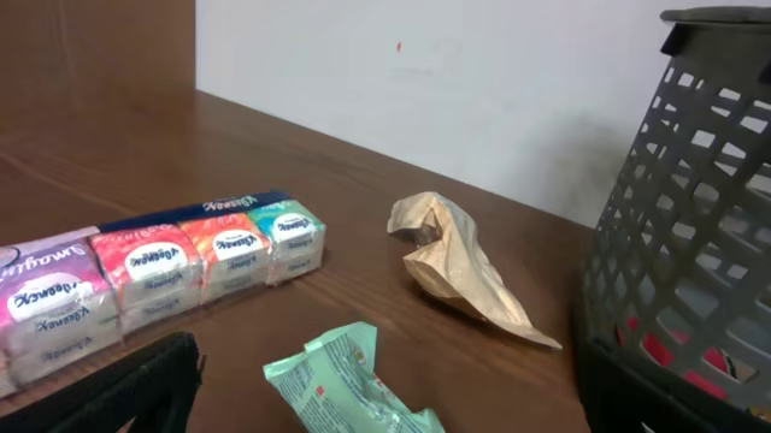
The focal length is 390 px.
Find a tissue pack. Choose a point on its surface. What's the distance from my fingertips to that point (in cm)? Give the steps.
Where the fingertips would meet: pixel (384, 355), depth ≈ 9.5 cm
Tissue pack: pixel (231, 244), depth ≈ 29.4 cm
Ahead = object depth − fingertip depth = 29.4 − 9.5 = 19.9 cm
Right of the fingertips ≈ -11.7 cm
Down from the fingertips ≈ -1.3 cm
Distance = √(ahead² + right² + down²) = √(19.9² + (-11.7)² + (-1.3)²) = 23.1 cm
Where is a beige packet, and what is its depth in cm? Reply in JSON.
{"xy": [448, 265], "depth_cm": 34.3}
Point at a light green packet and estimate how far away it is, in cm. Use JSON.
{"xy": [325, 380], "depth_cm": 23.5}
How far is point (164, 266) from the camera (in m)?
0.259
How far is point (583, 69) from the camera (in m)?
0.507
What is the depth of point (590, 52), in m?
0.497
